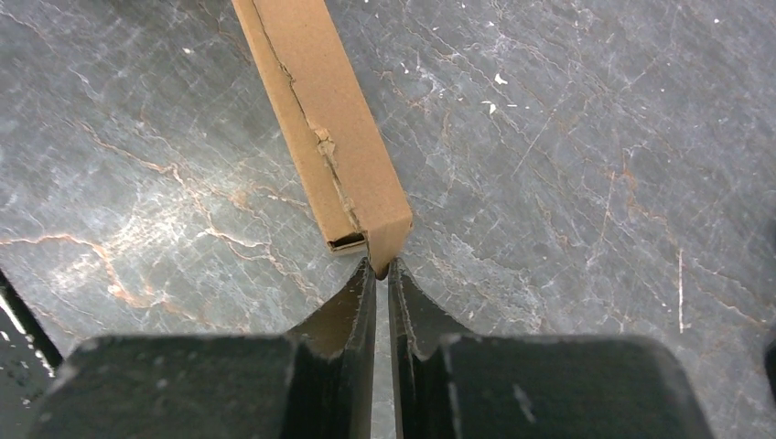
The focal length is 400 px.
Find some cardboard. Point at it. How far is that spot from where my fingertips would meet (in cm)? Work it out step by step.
Where the fingertips would meet: at (381, 265), depth ≈ 15.0 cm
Cardboard: at (360, 206), depth ≈ 13.3 cm
Forward = object depth - fingertip depth = 13.3 - 15.0 = -1.7 cm
Right of the fingertips ≈ -0.7 cm
Down from the fingertips ≈ -2.2 cm
Straight-line distance = √(forward² + right² + down²) = √((-1.7)² + (-0.7)² + (-2.2)²) = 2.9 cm
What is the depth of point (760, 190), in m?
0.353
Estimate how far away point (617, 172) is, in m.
0.324
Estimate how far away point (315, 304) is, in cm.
26.5
